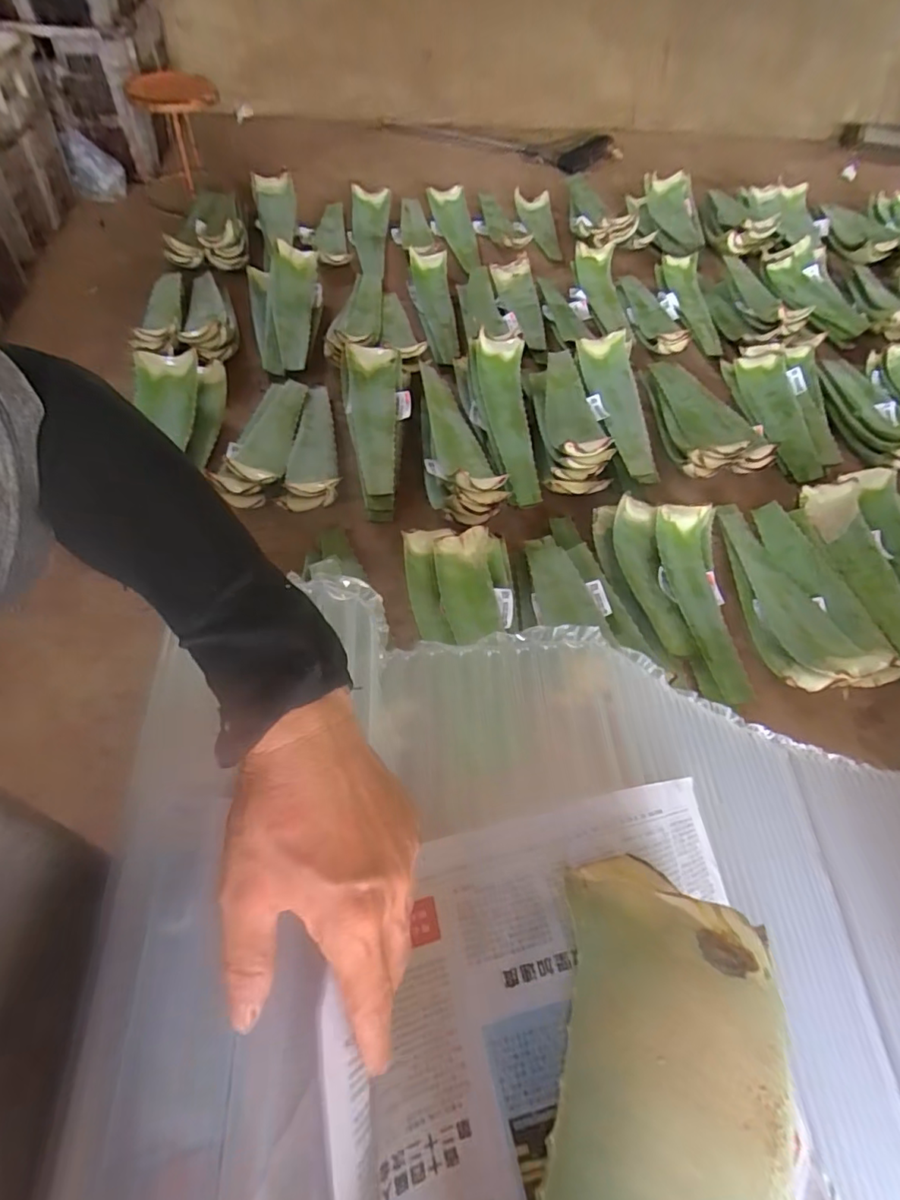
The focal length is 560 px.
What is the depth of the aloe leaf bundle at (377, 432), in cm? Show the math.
Opposite edges: (373, 347), (373, 521)
Physical span: about 35.3 cm
Apparent span = 521 - 347 = 174 px
Depth = focal length * physical span / apparent span = 560 * 35.3 / 174 = 113.6 cm
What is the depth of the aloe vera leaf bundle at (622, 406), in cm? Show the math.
Opposite edges: (611, 333), (641, 483)
Physical span: about 34.5 cm
Apparent span = sqrt((641 - 611)^2 + (483 - 333)^2) = 153 px
Depth = focal length * physical span / apparent span = 560 * 34.5 / 153 = 126.3 cm
